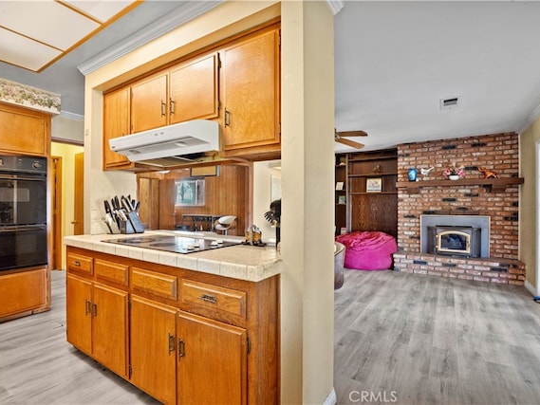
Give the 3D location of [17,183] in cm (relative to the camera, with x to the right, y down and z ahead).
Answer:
(-266, -20, 305)

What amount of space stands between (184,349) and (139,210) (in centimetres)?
203

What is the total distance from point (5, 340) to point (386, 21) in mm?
4057

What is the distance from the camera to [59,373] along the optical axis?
2093mm

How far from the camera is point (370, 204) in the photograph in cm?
666

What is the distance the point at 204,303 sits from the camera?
1.50m

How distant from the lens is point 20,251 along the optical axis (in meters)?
3.06

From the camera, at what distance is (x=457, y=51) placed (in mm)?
2394

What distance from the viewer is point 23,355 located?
92.4 inches

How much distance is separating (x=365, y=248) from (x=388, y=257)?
504 millimetres

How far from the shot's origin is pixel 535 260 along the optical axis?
13.3 feet

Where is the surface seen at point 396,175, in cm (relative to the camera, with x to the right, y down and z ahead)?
(272, -57, 636)

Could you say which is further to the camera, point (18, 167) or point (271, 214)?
point (18, 167)

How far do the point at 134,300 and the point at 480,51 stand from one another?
320 centimetres

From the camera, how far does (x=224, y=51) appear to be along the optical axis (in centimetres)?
186

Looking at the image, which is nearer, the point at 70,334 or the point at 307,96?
the point at 307,96

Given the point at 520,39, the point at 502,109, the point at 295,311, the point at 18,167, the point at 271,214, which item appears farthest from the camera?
the point at 502,109

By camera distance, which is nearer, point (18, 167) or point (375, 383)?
point (375, 383)

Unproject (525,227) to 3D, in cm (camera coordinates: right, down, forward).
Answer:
(399, 39, 465)

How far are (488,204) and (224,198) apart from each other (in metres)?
4.92

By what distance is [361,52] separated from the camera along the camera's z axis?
2.41 metres

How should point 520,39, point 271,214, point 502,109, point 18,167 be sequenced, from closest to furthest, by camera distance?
point 271,214, point 520,39, point 18,167, point 502,109

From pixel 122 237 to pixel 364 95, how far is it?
291cm
